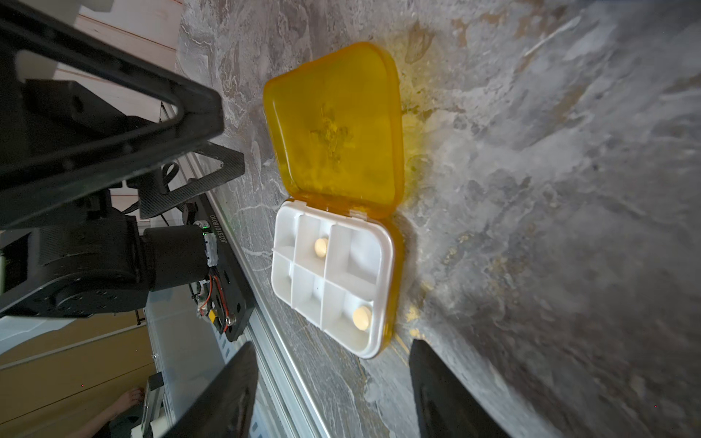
Q: How far off is the spot at pixel (x=556, y=239) from whoever took this picture? In centimetres, please.
A: 8.4 cm
Q: What's the spatial distance between the spot at pixel (x=194, y=287) and the spot at pixel (x=383, y=14)? In centimetres, please.
A: 37.8 cm
Q: Which has the lower depth value, the spot at pixel (x=449, y=422) or the spot at pixel (x=194, y=287)?
A: The spot at pixel (x=449, y=422)
Q: what is distance of the spot at pixel (x=290, y=56) to the camera
In centimetres, please.
A: 17.8 cm
Q: Camera-to-spot at pixel (x=506, y=67) range? In centimetres, please.
A: 9.1 cm
Q: Distance between the spot at pixel (x=290, y=56) and the spot at pixel (x=506, y=67) please
In centimetres, please.
A: 14.1 cm
Q: What's the depth to the spot at pixel (x=383, y=14)? In centimetres, please.
A: 12.5 cm
